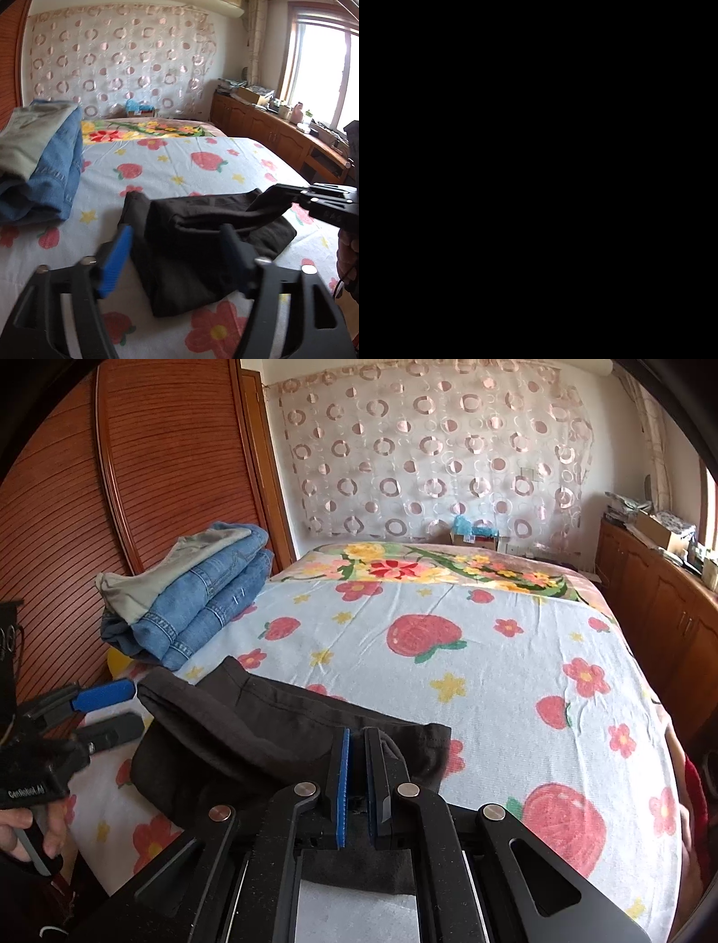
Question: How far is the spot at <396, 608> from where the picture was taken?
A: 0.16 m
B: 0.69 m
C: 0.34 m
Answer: C

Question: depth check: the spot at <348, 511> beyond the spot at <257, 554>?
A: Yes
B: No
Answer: A

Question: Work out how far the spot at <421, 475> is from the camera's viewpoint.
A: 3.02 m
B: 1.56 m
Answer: B

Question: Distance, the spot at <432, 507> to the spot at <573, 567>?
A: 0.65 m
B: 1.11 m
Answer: B

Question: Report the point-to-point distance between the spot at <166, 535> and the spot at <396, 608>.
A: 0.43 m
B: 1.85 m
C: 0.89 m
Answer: C

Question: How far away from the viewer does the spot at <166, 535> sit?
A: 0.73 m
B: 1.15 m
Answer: A

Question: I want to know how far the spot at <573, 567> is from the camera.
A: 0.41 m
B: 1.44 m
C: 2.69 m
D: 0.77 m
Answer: B

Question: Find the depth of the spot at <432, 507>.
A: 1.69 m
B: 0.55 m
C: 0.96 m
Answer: A

